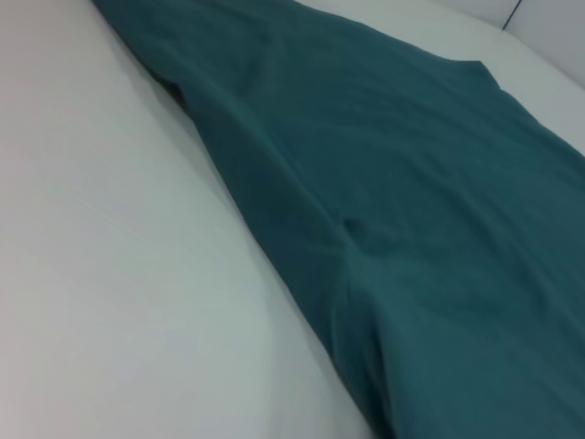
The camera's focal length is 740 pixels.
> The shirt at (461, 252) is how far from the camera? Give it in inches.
17.0 inches.
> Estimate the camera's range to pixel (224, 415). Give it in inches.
9.6 inches.
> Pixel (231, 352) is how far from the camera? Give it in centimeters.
27.2 centimeters.
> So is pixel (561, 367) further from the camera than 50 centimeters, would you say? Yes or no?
No.
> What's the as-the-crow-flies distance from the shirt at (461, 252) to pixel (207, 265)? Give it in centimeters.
18.0 centimeters.
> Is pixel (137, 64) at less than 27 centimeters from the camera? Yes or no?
No.
